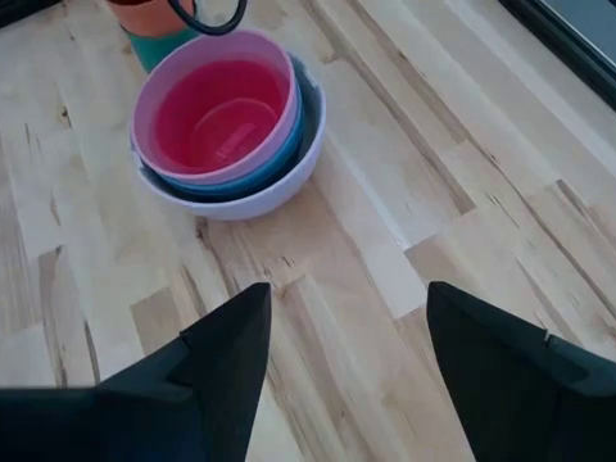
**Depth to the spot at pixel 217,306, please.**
about 40.6 cm

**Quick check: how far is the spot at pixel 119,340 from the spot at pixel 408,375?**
about 27.5 cm

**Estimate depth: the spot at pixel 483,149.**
about 43.1 cm

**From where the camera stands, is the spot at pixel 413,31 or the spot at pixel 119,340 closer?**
the spot at pixel 119,340

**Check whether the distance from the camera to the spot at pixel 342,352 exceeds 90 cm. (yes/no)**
no

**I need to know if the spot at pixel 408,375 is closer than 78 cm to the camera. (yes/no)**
yes

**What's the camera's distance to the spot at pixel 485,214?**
about 40.4 cm

